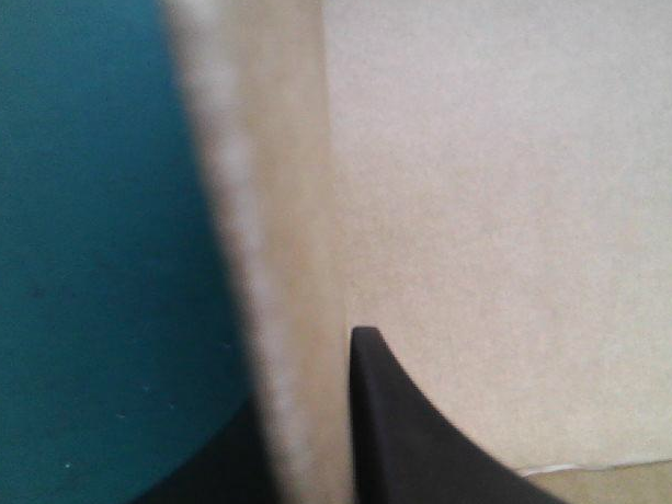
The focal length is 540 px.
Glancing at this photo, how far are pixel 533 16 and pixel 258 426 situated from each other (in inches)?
4.88

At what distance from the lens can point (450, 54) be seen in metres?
0.143

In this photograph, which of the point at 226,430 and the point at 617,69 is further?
the point at 617,69

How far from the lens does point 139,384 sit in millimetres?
171

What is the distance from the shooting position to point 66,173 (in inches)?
5.74

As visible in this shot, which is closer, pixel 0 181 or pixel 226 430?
pixel 226 430

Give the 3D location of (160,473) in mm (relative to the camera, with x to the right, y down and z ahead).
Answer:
(-58, 73, 184)

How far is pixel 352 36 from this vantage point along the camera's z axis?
140mm

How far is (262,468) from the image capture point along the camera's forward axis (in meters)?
0.069

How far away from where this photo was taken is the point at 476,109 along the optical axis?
149mm

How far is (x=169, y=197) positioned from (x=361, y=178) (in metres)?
0.054

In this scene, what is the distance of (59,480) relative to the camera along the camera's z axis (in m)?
0.182

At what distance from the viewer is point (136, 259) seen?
0.156 m

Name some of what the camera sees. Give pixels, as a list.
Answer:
- wall (282, 262)

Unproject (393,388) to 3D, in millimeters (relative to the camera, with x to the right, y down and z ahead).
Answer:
(9, 22, 90)

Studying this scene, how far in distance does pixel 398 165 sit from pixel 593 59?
59 mm

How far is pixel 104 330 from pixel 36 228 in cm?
3.5
